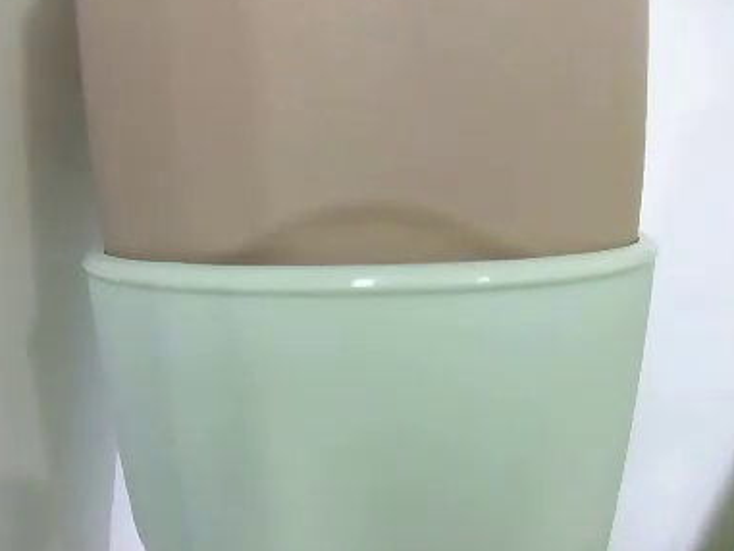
(1) please estimate depth for the lowest mint cup @ (372, 521)
Solution: The depth is 6.8 cm.
(2) Could you tell me how far apart the lowest mint cup @ (372, 521) and the brown cup @ (363, 78) really are?
Solution: It's about 4.3 cm.
(3) Guess how far the brown cup @ (363, 78) is from the lens.
Solution: The brown cup @ (363, 78) sits about 6.2 cm away.
(4) I'm wondering how far the surface at (382, 313) is from the surface at (359, 442).
Solution: Looks like 1.3 cm.
